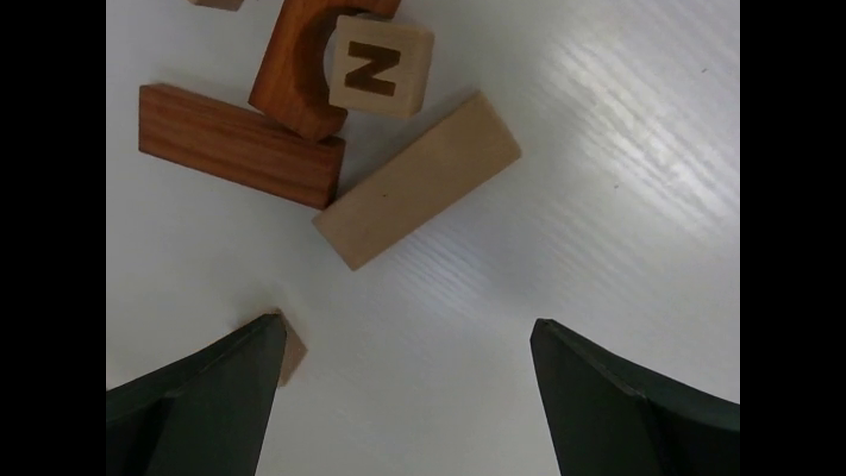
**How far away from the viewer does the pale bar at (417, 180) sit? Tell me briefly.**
Roughly 0.188 metres.

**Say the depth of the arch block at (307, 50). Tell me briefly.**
Approximately 0.167 metres.

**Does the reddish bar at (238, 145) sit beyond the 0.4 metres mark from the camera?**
No

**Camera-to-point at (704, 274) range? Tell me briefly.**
0.197 metres or so.

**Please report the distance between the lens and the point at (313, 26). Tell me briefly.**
Maybe 0.163 metres.

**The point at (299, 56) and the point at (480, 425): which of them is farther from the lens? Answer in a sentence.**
The point at (480, 425) is the more distant one.

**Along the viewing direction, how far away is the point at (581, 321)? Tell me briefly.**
Maybe 0.214 metres.

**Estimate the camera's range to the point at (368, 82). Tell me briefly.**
Depth: 0.164 metres.

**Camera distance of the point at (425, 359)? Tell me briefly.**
Roughly 0.236 metres.

